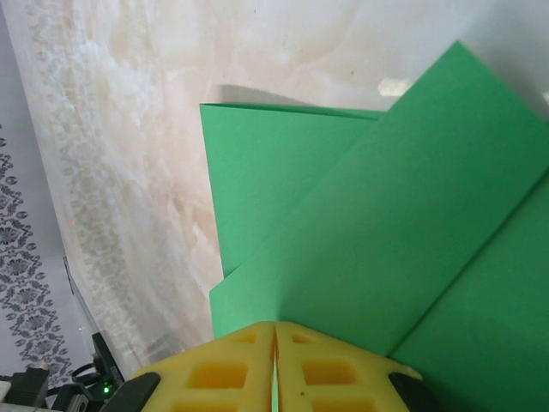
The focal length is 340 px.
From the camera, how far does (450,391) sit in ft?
0.20

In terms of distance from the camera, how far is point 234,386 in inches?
2.75

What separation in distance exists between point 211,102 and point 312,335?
6.9cm

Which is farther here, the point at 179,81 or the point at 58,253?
the point at 58,253

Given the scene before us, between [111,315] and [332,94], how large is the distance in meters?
0.34

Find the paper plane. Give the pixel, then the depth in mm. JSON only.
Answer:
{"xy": [386, 257], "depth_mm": 64}

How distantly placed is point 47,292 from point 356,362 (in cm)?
68.0

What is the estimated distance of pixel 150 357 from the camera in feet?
0.80

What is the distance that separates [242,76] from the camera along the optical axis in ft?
0.27

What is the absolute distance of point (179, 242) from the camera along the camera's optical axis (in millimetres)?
143

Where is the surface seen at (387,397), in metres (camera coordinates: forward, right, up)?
(0.056, 0.019, -0.031)

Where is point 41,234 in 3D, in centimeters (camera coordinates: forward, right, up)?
(55.0, -38.4, -4.1)

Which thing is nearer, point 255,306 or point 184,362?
point 184,362

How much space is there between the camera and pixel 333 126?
6.5cm

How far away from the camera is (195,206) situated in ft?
0.40

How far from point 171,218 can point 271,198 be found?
7.2 centimetres

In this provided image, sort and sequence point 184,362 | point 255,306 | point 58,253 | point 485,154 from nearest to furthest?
point 485,154 < point 184,362 < point 255,306 < point 58,253

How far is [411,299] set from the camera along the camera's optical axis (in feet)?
0.20
